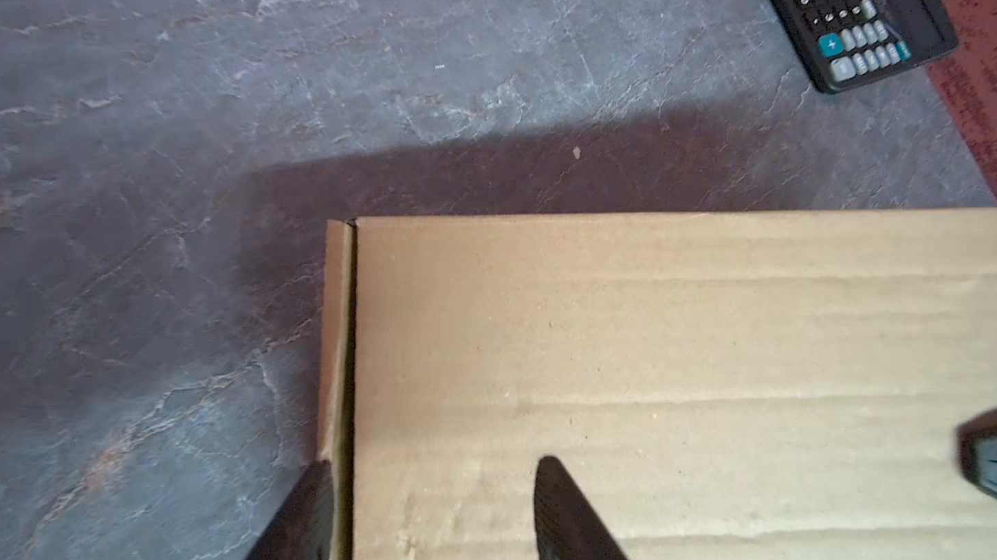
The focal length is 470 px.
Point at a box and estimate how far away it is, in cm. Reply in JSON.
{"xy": [748, 370], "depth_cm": 16.4}
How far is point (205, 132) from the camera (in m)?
0.221
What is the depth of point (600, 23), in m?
0.330
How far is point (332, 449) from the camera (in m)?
0.147
